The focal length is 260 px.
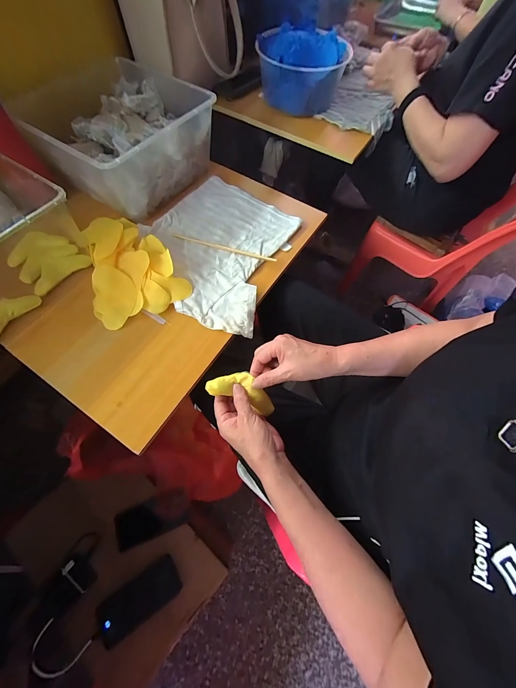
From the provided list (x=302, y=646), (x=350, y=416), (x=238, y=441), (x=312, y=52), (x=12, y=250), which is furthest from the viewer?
(x=302, y=646)

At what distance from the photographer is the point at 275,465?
0.337 metres

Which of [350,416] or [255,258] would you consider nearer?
[350,416]

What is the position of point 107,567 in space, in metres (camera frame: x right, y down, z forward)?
(-0.322, 0.475, 0.575)

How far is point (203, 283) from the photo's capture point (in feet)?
1.625

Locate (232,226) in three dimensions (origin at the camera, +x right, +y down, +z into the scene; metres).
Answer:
(-0.054, -0.258, 0.559)

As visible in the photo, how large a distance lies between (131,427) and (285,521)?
249mm

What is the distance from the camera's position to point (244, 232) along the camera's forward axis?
21.70 inches

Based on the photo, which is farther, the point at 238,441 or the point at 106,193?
the point at 106,193

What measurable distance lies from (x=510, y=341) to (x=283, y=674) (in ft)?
3.018

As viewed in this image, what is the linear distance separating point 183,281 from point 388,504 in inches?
17.44

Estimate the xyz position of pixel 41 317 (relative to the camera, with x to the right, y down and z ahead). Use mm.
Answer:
(-377, -48, 454)

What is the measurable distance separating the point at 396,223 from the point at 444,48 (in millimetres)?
397

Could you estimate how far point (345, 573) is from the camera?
287 mm

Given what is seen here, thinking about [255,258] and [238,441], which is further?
[255,258]

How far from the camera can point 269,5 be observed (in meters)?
0.672

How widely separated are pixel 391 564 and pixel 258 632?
73.1 centimetres

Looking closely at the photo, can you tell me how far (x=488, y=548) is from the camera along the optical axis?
0.163m

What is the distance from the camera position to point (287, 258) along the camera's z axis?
0.528 m

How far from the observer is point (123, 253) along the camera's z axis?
1.630ft

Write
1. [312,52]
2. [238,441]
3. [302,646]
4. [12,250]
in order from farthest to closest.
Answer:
[302,646] → [312,52] → [12,250] → [238,441]

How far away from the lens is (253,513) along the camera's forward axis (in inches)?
30.62

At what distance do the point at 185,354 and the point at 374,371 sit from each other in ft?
0.993
